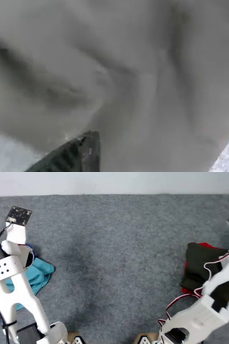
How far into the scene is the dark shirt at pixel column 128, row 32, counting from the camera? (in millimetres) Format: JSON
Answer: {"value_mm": 209}
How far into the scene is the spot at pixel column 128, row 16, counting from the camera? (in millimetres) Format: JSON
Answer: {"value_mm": 206}
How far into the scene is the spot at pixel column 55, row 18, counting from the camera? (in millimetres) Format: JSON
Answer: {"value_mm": 204}
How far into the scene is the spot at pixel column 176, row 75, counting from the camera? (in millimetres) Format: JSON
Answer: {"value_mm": 225}
